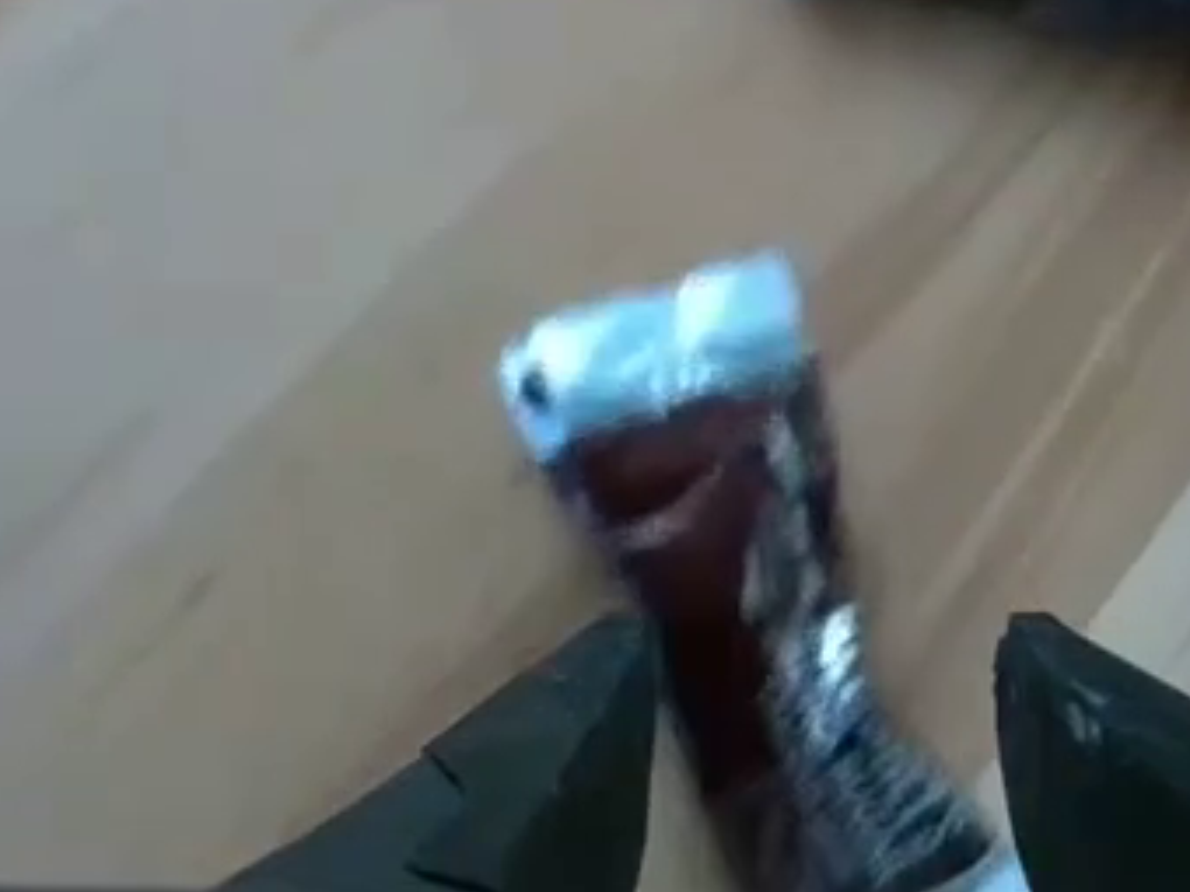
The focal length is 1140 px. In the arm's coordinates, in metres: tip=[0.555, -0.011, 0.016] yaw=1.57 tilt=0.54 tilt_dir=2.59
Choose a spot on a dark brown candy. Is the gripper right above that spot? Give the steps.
Dark brown candy: pixel (733, 613)
Spot straight below the gripper: (811, 667)
Offset right in the picture ~ -0.008 m
Offset up in the picture ~ 0.005 m
Picture right, in the arm's axes = (cos(yaw), sin(yaw)) = (cos(1.57), sin(1.57)) = (0.001, 1.000)
Picture up, in the arm's axes = (-sin(yaw), cos(yaw)) = (-1.000, 0.001)
Move = offset right * picture right + offset up * picture up = -0.008 * (0.001, 1.000) + 0.005 * (-1.000, 0.001) = (-0.005, -0.008) m
Target = tip + move = (0.555, -0.011) + (-0.005, -0.008) = (0.550, -0.019) m
Distance to move = sqrt((-0.005)**2 + (-0.008)**2) = 0.009 m
Lined up (within 0.02 m)? 0.009 < 0.02, so yes
